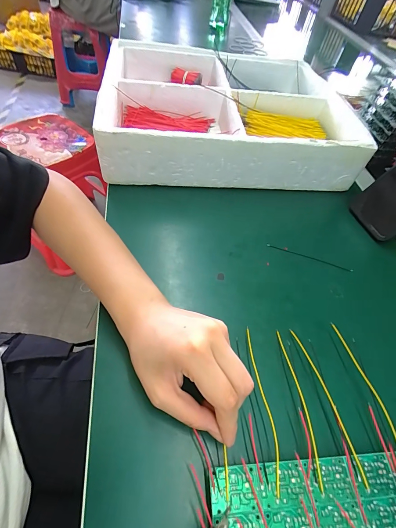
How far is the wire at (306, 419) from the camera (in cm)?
23.9
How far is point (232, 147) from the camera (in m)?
0.43
